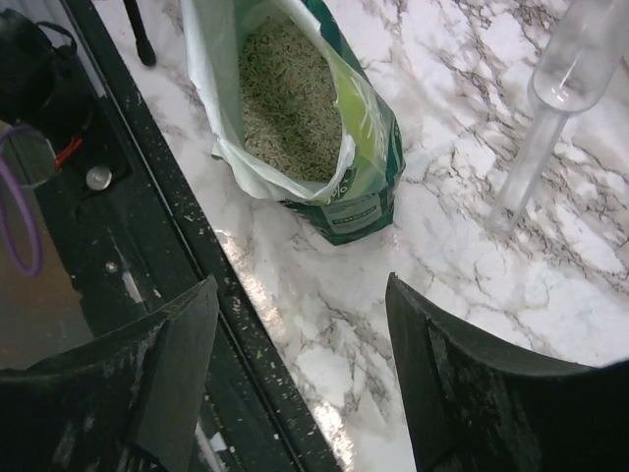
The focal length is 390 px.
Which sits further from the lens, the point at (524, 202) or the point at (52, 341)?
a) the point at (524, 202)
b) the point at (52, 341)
b) the point at (52, 341)
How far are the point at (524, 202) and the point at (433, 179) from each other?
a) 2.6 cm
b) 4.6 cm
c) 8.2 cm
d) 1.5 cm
c) 8.2 cm
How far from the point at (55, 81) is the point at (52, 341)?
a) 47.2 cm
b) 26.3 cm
b) 26.3 cm
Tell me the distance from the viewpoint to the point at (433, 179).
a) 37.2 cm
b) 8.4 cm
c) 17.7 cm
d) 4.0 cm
a) 37.2 cm
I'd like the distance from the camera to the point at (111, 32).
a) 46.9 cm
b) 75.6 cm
a) 46.9 cm
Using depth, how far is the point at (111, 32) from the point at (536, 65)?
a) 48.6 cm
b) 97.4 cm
a) 48.6 cm
